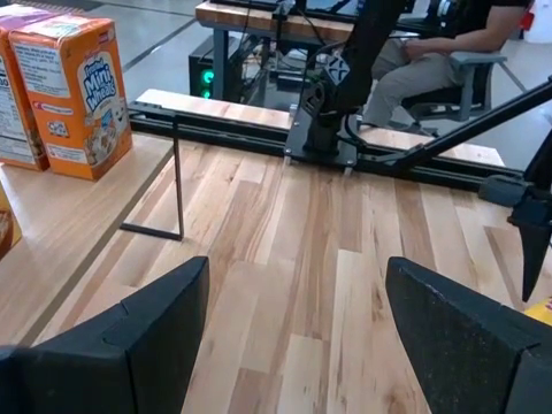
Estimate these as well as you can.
real distance point (321,191) to point (109,265)	0.334 metres
depth order point (296,63) vs point (109,265) - farther	point (296,63)
closer one (point (64,124), point (321,191))	point (64,124)
depth order point (428,234) vs point (74,315) - farther	point (428,234)
